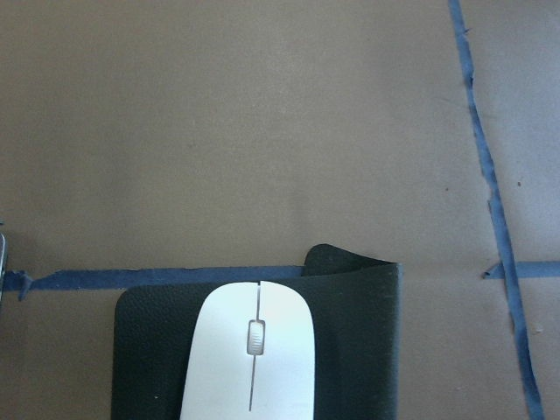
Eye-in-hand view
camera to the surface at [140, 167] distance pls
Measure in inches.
About 8.9in
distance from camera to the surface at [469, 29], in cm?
About 31.0cm
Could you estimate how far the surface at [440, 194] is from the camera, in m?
About 0.259m
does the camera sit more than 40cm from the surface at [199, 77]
No
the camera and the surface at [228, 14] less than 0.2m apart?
No
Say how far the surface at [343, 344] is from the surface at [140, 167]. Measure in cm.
About 14.4cm
